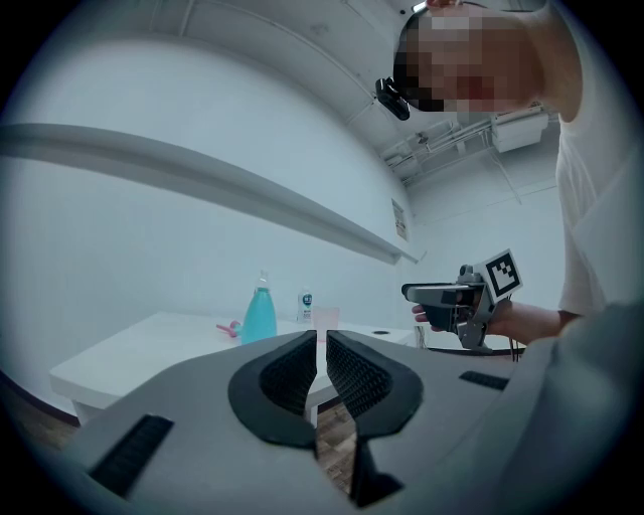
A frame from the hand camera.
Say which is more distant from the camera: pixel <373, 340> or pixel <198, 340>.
Pixel <198, 340>
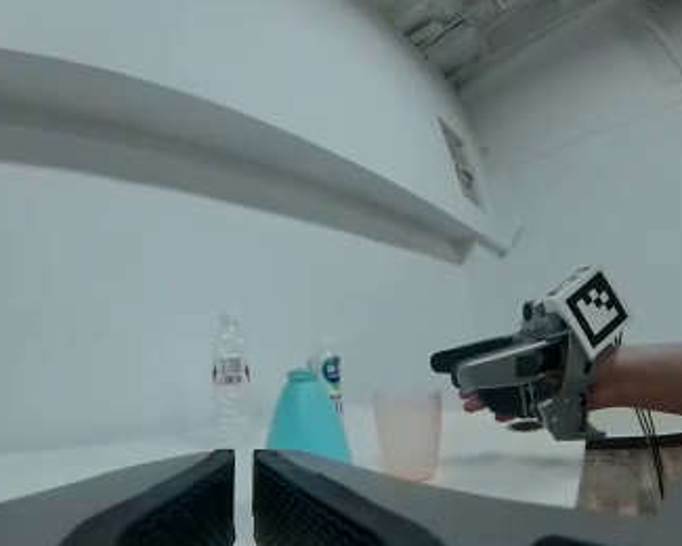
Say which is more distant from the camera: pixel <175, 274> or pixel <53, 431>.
Pixel <175, 274>
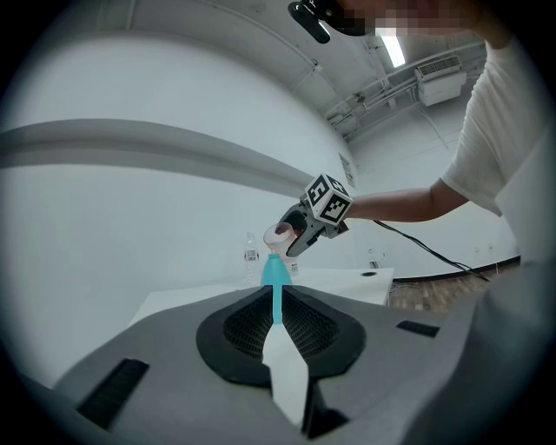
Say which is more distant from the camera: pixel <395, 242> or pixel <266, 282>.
Pixel <395, 242>
